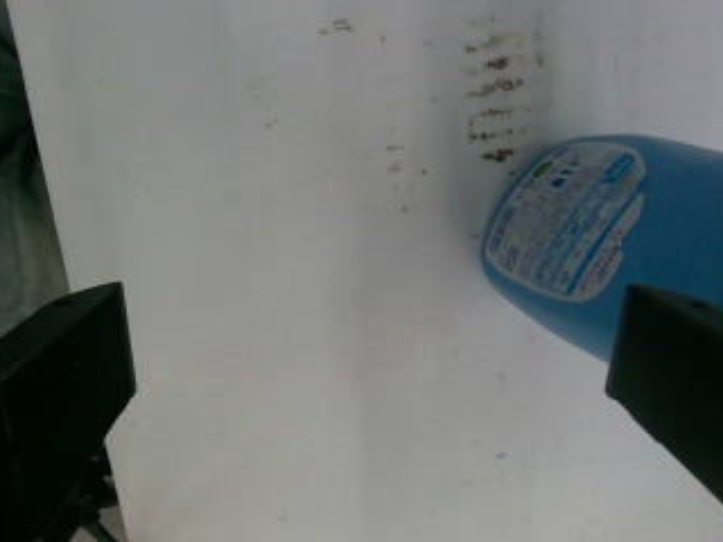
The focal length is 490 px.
> How far is the point at column 12, row 125 from where the picture was taken?
343mm
> Tell me which of the point at column 697, row 64 and the blue bottle located at column 658, row 242 is more distant from the lens.
The point at column 697, row 64
> Distance of the point at column 274, row 91 from camera < 500mm?
Yes
> How far off is the point at column 202, row 245 from whoever took this picture?
260mm
> How far away does the point at column 448, row 482 sit from the point where this was shot?
306mm
> From the camera, how far is the point at column 459, row 240?
272mm
> What's the depth to the point at column 403, row 516?
309mm
> In the actual world, the point at column 459, row 240 is how far from the blue bottle located at column 658, row 242?
123mm
